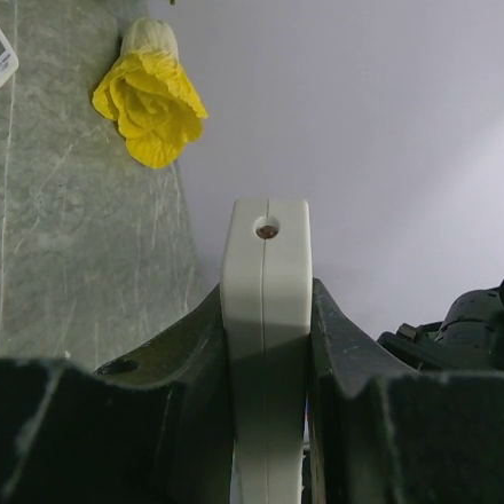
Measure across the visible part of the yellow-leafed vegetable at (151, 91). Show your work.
Physical size ≈ 13.6 cm
Edges: (121, 52), (189, 141)
Apparent size = √((189 − 121)² + (141 − 52)²) = 112 px
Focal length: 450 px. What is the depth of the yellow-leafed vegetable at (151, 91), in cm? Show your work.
Depth = focal length × physical size ÷ apparent size = 450 × 13.6 ÷ 112 = 54.6 cm
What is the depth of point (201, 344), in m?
0.089
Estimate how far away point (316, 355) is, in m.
0.085
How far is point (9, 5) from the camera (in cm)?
39.0
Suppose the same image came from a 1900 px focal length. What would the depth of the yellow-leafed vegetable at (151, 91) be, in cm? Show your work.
Depth = focal length × physical size ÷ apparent size = 1900 × 13.6 ÷ 112 = 230.7 cm
